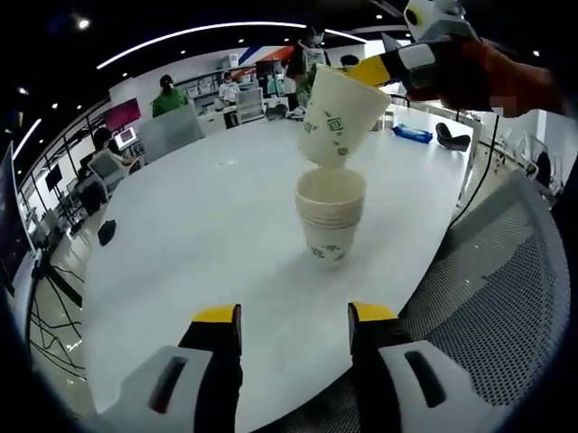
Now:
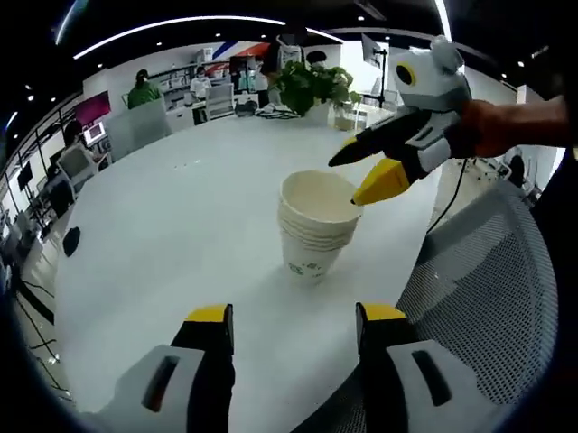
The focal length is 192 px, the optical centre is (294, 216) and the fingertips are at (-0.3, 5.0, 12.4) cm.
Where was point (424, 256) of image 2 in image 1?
[444, 251]
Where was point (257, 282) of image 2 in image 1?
[281, 266]
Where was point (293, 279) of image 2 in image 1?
[315, 262]
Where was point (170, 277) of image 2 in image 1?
[199, 265]
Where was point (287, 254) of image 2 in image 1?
[309, 240]
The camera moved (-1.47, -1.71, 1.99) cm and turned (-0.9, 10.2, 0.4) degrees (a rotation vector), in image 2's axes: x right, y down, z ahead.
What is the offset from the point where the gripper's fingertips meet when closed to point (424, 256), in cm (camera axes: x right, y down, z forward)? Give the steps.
Same point in image 1: (444, 251)
Lens distortion: too large to triangulate
Depth by eye ~ 26.9 cm
Right of the camera ~ 22.4 cm
Down from the camera ~ 6.9 cm
Offset = (right, down, depth) - fingertips = (22.4, 6.9, 26.9) - (-0.3, 5.0, 12.4) = (22.7, 1.9, 14.5) cm
Is that point where the fingertips would close? no
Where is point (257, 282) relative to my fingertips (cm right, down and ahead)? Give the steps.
Same point in image 1: (281, 266)
Lens distortion: too large to triangulate
Depth by eye ~ 22.3 cm
Right of the camera ~ -4.5 cm
Down from the camera ~ 8.1 cm
Offset = (right, down, depth) - fingertips = (-4.5, 8.1, 22.3) - (-0.3, 5.0, 12.4) = (-4.2, 3.1, 9.9) cm
Is that point where the fingertips would close? no
